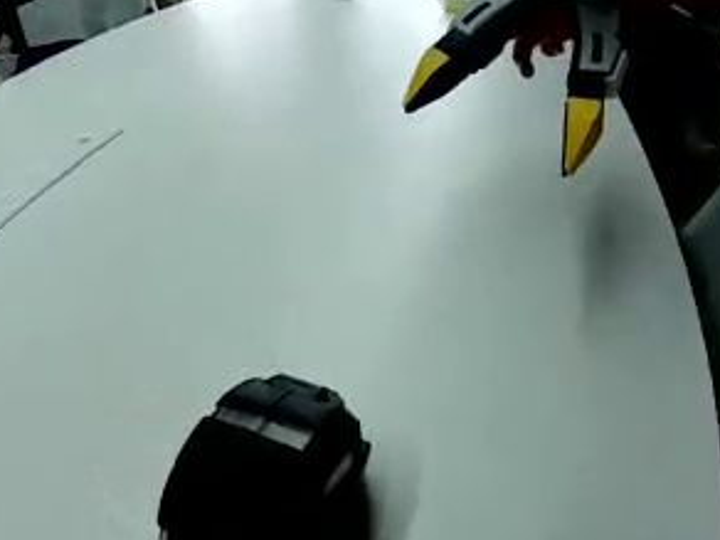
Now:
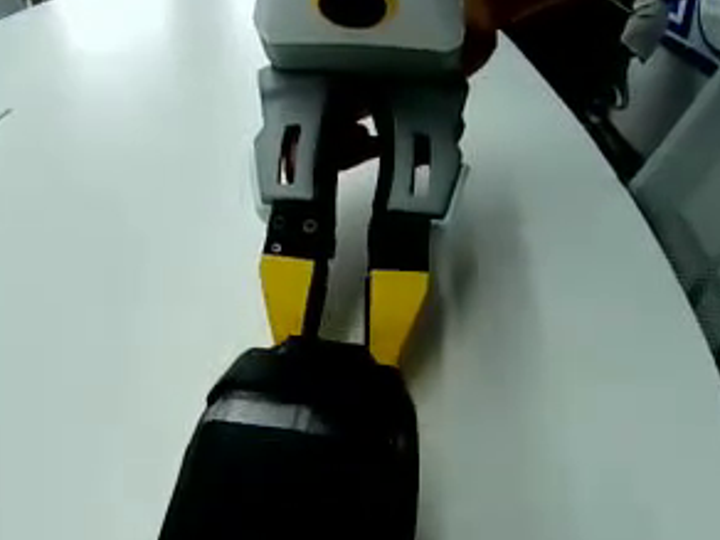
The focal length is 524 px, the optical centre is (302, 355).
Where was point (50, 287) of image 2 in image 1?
[149, 294]
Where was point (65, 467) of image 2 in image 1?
[141, 434]
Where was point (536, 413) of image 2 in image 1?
[525, 434]
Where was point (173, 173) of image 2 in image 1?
[263, 200]
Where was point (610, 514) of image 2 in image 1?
[570, 530]
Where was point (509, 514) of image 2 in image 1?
[476, 514]
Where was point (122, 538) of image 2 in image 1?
hidden
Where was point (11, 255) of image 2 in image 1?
[120, 263]
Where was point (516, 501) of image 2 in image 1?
[485, 505]
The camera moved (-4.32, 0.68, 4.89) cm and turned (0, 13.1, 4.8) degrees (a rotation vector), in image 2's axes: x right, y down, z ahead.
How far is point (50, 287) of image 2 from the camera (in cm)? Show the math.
Match in image 1: (149, 294)
Lens distortion: too large to triangulate
Depth ~ 24.3 cm
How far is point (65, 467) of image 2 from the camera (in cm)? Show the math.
Match in image 1: (141, 434)
Lens distortion: too large to triangulate
Depth ~ 17.6 cm
